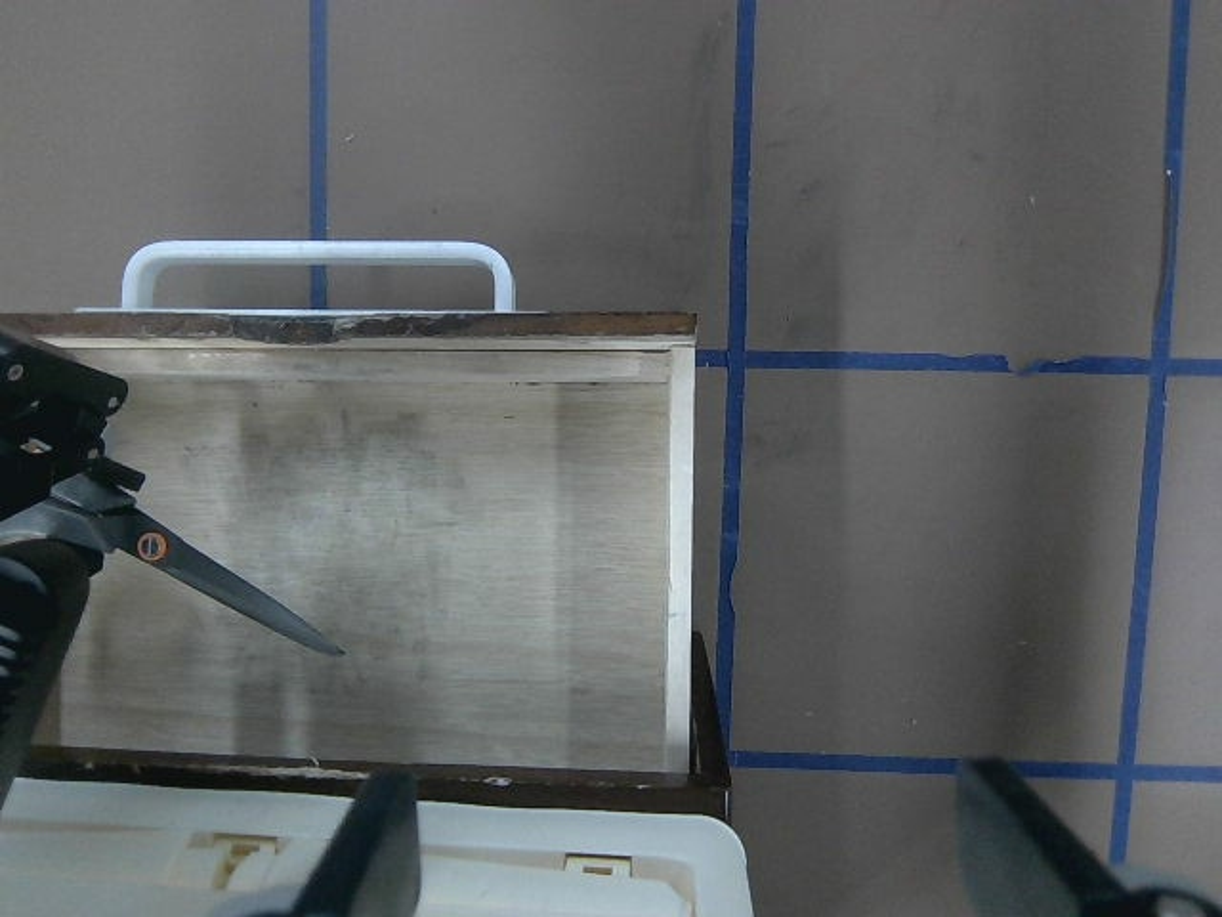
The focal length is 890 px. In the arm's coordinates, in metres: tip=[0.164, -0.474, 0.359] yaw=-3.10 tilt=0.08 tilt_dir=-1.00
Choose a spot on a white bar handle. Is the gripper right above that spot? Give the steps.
White bar handle: at (159, 256)
Going straight down, the gripper lands at: (669, 588)
Offset right in the picture ≈ -0.212 m
Offset up in the picture ≈ 0.141 m
Picture right, in the arm's axes = (cos(yaw), sin(yaw)) = (cos(-3.10), sin(-3.10)) = (-0.999, -0.042)
Picture up, in the arm's axes = (-sin(yaw), cos(yaw)) = (0.042, -0.999)
Move = offset right * picture right + offset up * picture up = -0.212 * (-0.999, -0.042) + 0.141 * (0.042, -0.999) = (0.218, -0.132) m
Goal = tip + move = (0.164, -0.474) + (0.218, -0.132) = (0.382, -0.606) m
Distance to move = sqrt(0.218^2 + (-0.132)^2) = 0.255 m
Lined up (within 0.02 m)? 0.255 >= 0.02, so no
